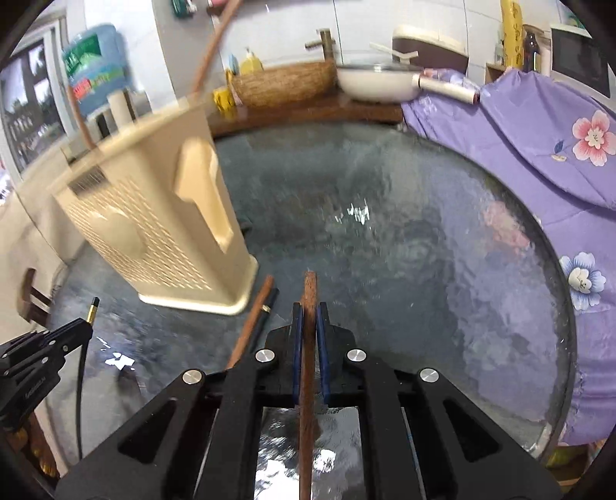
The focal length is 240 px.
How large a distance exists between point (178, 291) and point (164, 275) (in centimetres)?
2.2

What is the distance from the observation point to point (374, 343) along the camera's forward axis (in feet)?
0.510

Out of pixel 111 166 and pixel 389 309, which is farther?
pixel 389 309

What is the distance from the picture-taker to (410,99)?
0.558 m

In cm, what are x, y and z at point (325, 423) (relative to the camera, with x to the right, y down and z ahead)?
(1.1, 11.1, 12.1)

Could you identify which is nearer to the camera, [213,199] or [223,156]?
[213,199]

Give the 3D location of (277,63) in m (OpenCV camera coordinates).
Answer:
(-0.140, -0.873, 0.860)

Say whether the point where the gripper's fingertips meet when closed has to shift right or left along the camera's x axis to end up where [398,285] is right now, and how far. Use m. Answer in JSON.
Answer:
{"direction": "right", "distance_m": 0.074}

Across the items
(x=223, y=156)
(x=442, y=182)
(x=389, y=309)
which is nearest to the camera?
(x=389, y=309)

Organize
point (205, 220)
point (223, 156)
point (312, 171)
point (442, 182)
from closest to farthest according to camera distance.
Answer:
point (205, 220) < point (442, 182) < point (312, 171) < point (223, 156)

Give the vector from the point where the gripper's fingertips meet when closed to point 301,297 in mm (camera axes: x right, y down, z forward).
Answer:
(-6, 4, 63)

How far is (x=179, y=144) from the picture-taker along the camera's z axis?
10.4 cm

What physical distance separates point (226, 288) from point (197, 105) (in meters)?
0.132

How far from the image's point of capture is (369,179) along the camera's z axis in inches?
11.99

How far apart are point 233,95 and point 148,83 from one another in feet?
1.361

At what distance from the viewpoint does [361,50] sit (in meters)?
0.751

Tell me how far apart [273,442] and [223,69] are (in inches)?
53.49

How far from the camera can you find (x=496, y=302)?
154mm

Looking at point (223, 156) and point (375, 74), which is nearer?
point (223, 156)

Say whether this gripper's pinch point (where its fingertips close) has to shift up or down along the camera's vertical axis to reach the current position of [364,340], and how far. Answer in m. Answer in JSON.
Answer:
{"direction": "down", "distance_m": 0.030}

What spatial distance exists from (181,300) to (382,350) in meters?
0.174

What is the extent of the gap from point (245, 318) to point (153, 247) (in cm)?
9.3

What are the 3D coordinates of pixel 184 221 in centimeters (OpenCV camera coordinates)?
(-6.9, -1.5, 12.1)

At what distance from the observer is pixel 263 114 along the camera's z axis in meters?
0.667

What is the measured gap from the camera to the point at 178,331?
0.182 metres

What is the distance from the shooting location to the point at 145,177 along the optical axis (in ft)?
0.300

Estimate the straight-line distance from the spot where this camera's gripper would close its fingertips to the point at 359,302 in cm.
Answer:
6.6
